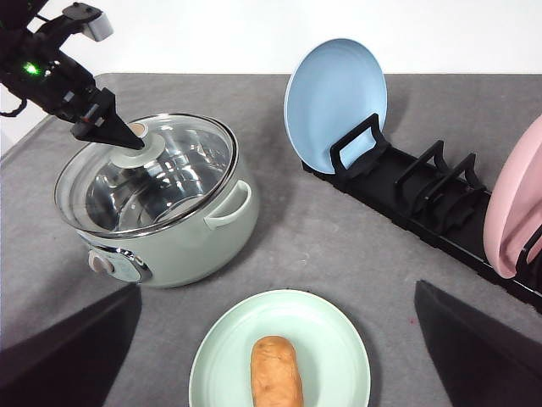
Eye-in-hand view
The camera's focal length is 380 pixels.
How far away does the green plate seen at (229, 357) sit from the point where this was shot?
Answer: Close to 0.459 metres.
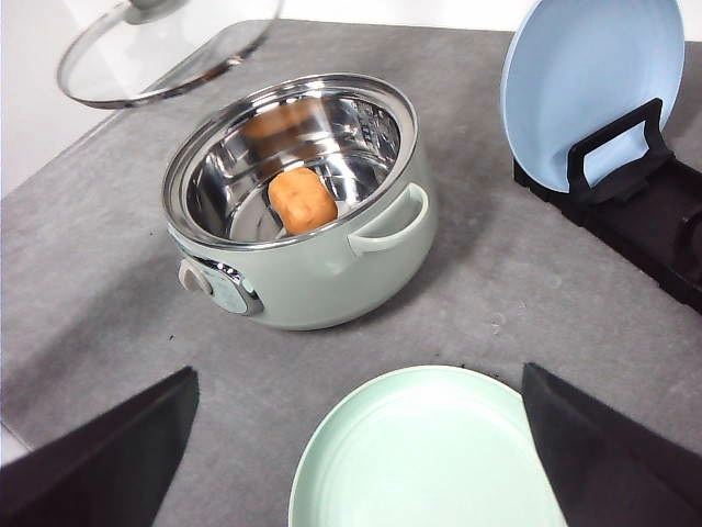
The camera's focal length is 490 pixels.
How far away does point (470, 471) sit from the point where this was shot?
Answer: Close to 0.358 metres.
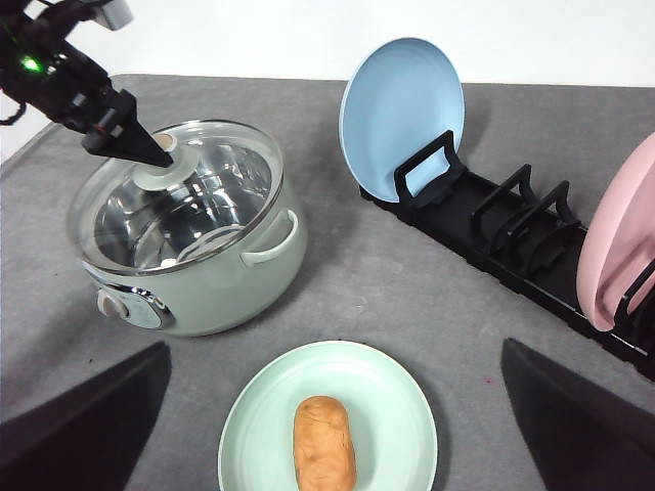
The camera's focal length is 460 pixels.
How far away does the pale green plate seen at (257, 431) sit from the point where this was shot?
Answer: Close to 0.454 metres.
